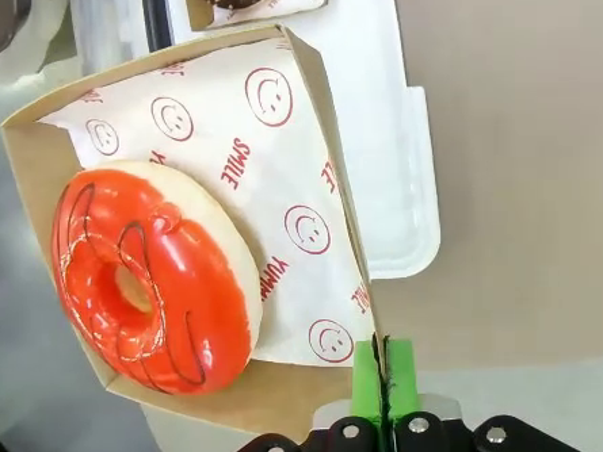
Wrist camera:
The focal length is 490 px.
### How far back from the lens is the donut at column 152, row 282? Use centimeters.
15 centimeters

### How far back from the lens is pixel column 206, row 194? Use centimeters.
16 centimeters

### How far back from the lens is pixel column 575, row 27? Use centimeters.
37 centimeters

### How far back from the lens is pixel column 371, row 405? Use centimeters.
12 centimeters

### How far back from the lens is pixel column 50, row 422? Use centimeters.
238 centimeters

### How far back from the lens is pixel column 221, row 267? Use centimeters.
15 centimeters

